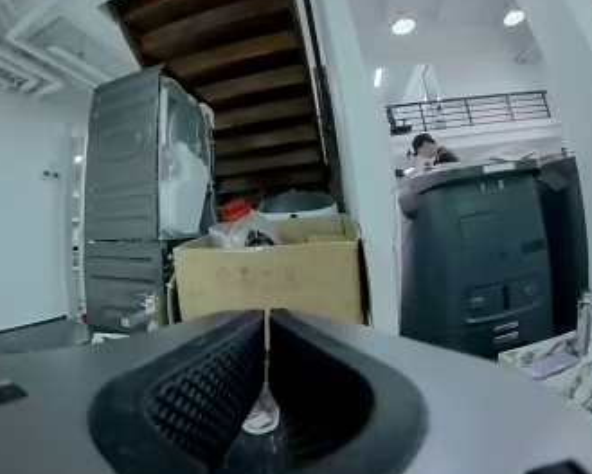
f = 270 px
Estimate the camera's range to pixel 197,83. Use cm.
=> Approximately 186.3 centimetres
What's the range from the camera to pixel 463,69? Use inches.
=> Approximately 204.1 inches
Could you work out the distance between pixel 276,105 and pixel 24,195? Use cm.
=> Approximately 252.6 centimetres
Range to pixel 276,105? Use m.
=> Approximately 2.036 metres
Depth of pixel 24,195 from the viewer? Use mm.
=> Approximately 1851 millimetres
